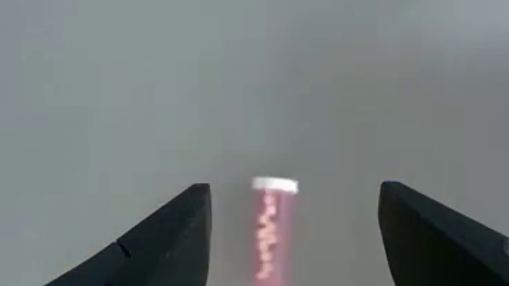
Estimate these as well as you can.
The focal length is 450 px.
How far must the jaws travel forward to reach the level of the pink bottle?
14.0 cm.
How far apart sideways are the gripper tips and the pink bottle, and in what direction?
0.5 cm left.
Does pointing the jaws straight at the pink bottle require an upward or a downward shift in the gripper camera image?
Down.
